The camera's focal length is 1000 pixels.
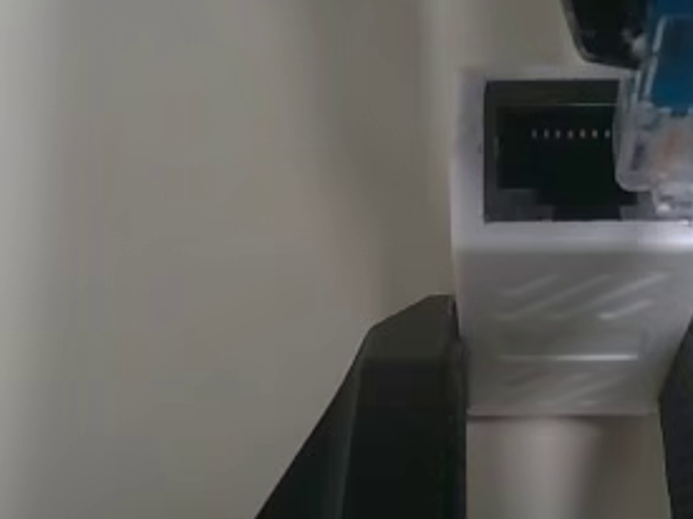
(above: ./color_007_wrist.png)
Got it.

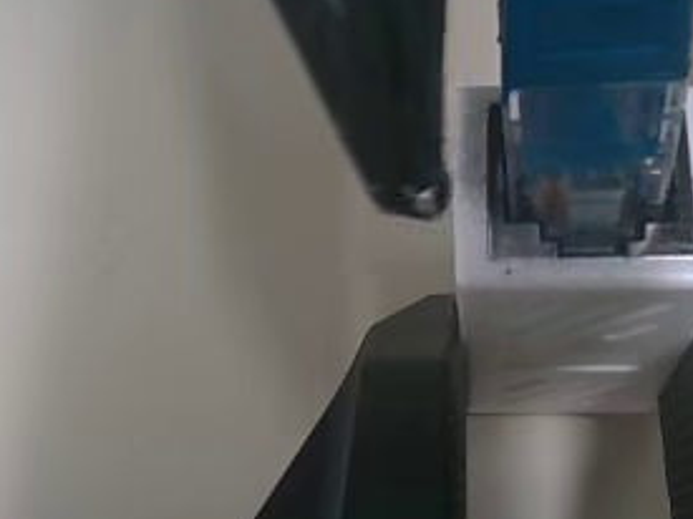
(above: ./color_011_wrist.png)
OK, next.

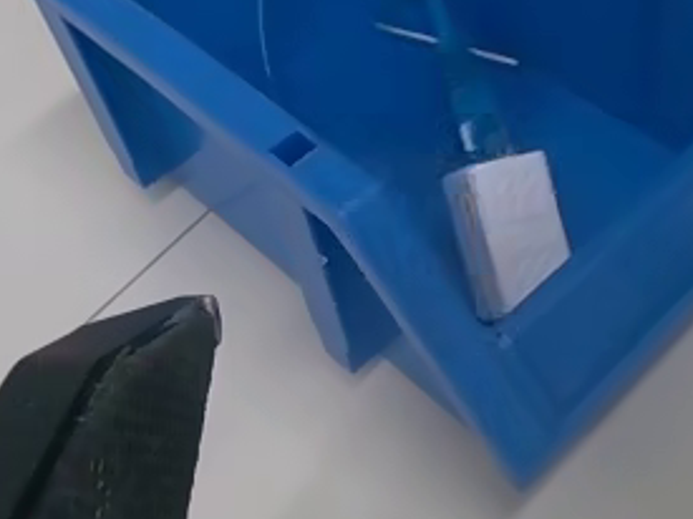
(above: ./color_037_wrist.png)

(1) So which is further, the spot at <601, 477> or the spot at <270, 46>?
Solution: the spot at <270, 46>
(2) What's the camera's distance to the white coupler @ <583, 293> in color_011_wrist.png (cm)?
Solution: 8cm
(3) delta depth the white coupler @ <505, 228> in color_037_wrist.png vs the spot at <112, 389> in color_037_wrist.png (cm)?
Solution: 13cm
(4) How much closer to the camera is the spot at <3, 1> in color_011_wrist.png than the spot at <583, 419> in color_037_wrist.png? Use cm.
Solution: 7cm
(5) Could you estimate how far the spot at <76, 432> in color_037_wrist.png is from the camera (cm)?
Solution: 7cm
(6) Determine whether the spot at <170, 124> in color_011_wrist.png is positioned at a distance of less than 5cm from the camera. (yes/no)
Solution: no
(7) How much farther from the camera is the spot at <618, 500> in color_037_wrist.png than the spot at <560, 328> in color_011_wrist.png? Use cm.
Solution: 13cm
